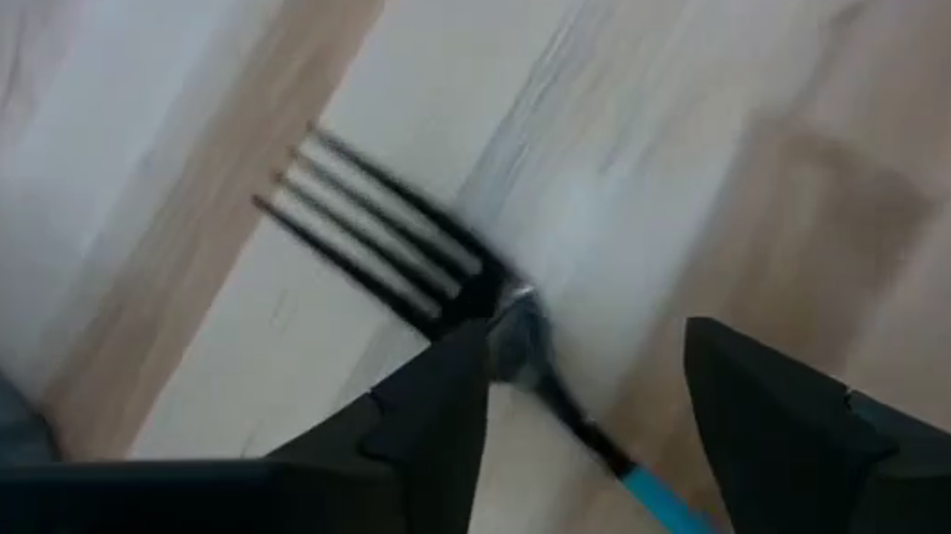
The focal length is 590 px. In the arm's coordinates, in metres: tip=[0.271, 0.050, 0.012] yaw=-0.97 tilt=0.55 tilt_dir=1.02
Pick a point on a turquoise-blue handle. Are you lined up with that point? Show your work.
Turquoise-blue handle: at (677, 516)
Where the gripper would land: (604, 343)
Error right in the image ≈ 0.015 m
Error up in the image ≈ -0.036 m
Image right, in the arm's axes = (cos(yaw), sin(yaw)) = (cos(-0.97), sin(-0.97)) = (0.565, -0.825)
Image up, in the arm's axes = (-sin(yaw), cos(yaw)) = (0.825, 0.565)
Move = error right × image right + error up × image up = 0.015 × (0.565, -0.825) + (-0.036) × (0.825, 0.565) = (-0.021, -0.033) m
Target = tip + move = (0.271, 0.050) + (-0.021, -0.033) = (0.250, 0.017) m
Length of the move = √((-0.021)² + (-0.033)²) = 0.039 m
Lined up (within 0.02 m)? 0.039 ≥ 0.02, so no
